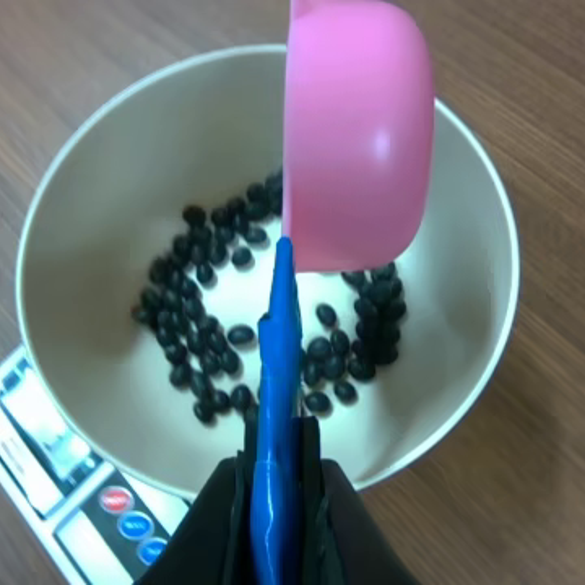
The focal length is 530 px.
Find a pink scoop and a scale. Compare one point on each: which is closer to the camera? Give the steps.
Pink scoop: pixel (359, 86), depth ≈ 11.8 cm
Scale: pixel (103, 520), depth ≈ 22.9 cm
Depths: 11.8 < 22.9
Closer to the camera: pink scoop
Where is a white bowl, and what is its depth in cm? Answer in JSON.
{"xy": [179, 143], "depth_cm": 22.7}
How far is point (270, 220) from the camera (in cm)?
25.0
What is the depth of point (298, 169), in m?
0.124
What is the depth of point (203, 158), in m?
0.237
